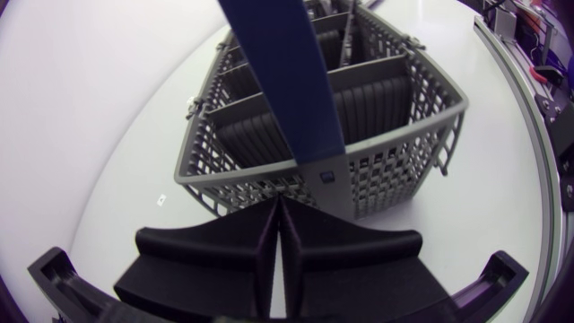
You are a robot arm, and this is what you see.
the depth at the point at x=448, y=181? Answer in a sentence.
It's 14.2 cm away.
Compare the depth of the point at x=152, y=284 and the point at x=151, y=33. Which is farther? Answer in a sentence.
That's the point at x=151, y=33.
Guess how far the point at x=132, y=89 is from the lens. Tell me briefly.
Roughly 50.3 cm from the viewpoint.
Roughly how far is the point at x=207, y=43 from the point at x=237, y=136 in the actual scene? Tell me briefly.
About 66.9 cm apart.
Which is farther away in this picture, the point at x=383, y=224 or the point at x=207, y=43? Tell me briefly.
The point at x=207, y=43, by depth.
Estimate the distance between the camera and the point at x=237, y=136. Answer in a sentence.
I'd estimate 14.6 cm.
